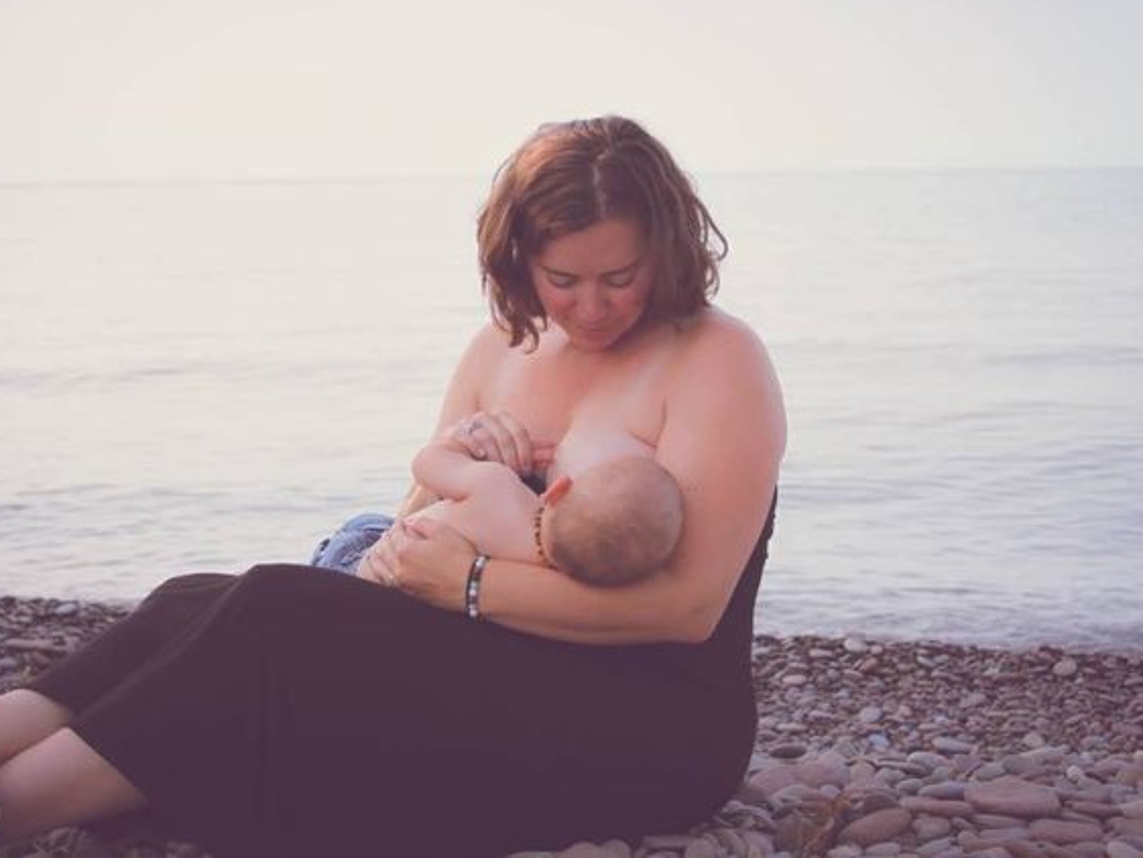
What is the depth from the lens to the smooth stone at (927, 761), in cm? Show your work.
Edges: (906, 763), (948, 763)
Actual size parallel to the image plane ≈ 12.2 cm
Size in pixels = 948 − 906 = 42 px
Focal length ≈ 1690 px
Depth = focal length × actual size / size in pixels = 1690 × 12.2 / 42 = 490.9 cm
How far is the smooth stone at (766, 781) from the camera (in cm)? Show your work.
Edges: (738, 796), (794, 777)
Actual size parallel to the image plane ≈ 14.7 cm
Size in pixels = √((794 − 738)² + (796 − 777)²) = 59 px
Depth = focal length × actual size / size in pixels = 1690 × 14.7 / 59 = 421.1 cm
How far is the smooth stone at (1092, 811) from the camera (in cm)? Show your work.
Edges: (1064, 809), (1122, 814)
Actual size parallel to the image plane ≈ 13.7 cm
Size in pixels = √((1122 − 1064)² + (814 − 809)²) = 58 px
Depth = focal length × actual size / size in pixels = 1690 × 13.7 / 58 = 399.2 cm
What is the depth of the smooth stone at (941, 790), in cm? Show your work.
Edges: (919, 790), (965, 791)
Actual size parallel to the image plane ≈ 11.1 cm
Size in pixels = √((965 − 919)² + (791 − 790)²) = 46 px
Depth = focal length × actual size / size in pixels = 1690 × 11.1 / 46 = 407.8 cm
